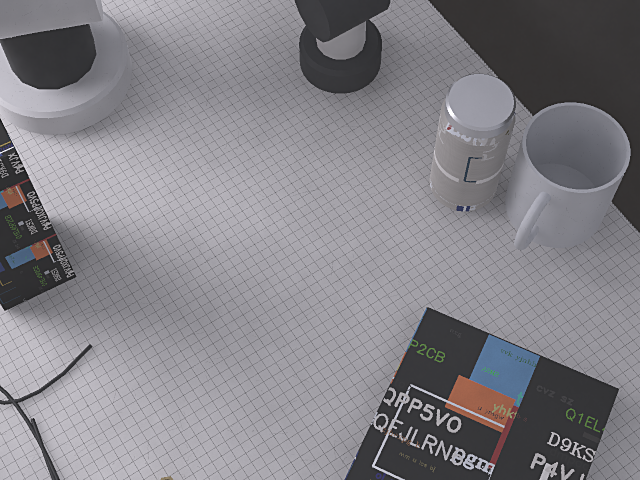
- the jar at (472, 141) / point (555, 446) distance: 10 inches
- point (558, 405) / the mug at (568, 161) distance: 9 inches
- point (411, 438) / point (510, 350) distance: 4 inches
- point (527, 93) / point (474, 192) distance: 16 inches
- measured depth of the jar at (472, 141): 34 inches
